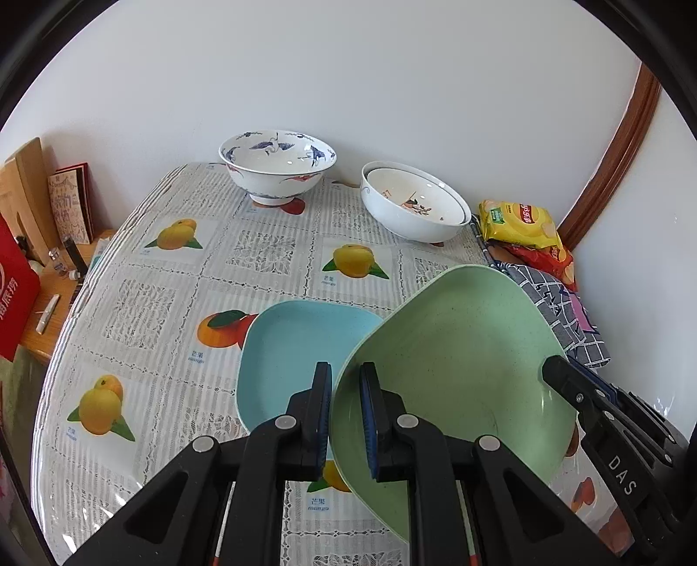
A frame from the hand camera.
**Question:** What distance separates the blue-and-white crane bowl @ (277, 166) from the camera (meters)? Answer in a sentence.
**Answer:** The camera is separated from the blue-and-white crane bowl @ (277, 166) by 0.420 m.

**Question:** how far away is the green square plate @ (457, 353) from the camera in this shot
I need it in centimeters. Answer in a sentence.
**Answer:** The green square plate @ (457, 353) lies at roughly 14.3 cm from the camera.

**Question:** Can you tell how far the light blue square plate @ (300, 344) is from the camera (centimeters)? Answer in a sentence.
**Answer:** The z-distance from the camera to the light blue square plate @ (300, 344) is 25.1 cm.

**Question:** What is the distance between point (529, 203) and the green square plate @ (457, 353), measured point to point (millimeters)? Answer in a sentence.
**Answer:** distance from point (529, 203) to the green square plate @ (457, 353) is roughly 622 mm

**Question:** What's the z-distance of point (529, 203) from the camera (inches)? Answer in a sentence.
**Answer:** The camera sees point (529, 203) at a depth of 20.6 in.

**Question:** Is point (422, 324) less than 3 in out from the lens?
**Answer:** No

